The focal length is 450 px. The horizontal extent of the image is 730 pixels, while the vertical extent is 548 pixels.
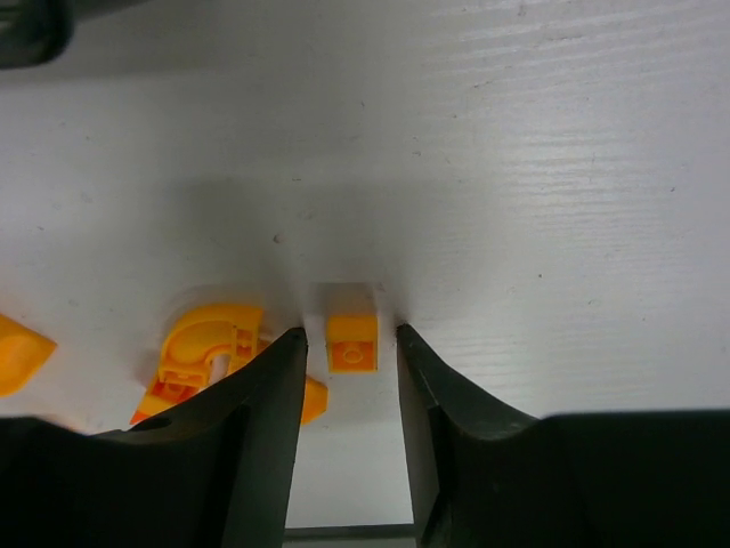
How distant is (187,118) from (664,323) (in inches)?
6.20

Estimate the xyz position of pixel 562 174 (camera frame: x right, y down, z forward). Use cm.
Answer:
(5.1, -2.7, 11.7)

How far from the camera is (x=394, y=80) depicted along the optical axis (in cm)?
10.3

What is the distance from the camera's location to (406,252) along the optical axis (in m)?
0.132

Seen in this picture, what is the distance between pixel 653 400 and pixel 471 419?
13.8 cm

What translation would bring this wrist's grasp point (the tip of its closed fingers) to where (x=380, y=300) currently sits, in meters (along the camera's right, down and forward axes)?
(0.009, -0.012, -0.007)

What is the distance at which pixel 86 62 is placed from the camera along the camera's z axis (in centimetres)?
10.1

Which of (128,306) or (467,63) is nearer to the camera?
(467,63)

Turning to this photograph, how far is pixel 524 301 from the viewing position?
14.3cm

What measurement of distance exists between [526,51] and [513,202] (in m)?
0.038

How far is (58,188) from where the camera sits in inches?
4.69

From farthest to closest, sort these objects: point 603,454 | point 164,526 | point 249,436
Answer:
point 249,436, point 164,526, point 603,454

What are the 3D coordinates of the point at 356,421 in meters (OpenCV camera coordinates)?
(-0.004, 0.058, 0.180)

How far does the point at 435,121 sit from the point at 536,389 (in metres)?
0.110

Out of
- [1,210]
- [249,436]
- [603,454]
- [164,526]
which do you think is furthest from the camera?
[1,210]

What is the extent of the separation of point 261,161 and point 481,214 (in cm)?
6.0

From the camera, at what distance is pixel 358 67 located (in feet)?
0.333

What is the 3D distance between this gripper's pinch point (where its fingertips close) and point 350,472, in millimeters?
87

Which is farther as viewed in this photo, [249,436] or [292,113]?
[292,113]

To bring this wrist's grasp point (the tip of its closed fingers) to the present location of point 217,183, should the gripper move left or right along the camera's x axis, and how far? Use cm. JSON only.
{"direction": "left", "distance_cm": 3.4}

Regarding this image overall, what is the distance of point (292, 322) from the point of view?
0.148 meters

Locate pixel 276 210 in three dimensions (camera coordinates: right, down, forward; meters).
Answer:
(-0.025, -0.018, 0.123)

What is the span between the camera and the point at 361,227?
126 millimetres

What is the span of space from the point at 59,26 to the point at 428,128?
84 millimetres

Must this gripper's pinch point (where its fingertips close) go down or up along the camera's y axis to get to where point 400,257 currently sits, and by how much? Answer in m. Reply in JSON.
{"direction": "up", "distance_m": 0.025}

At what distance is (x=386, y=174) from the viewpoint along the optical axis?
117 millimetres
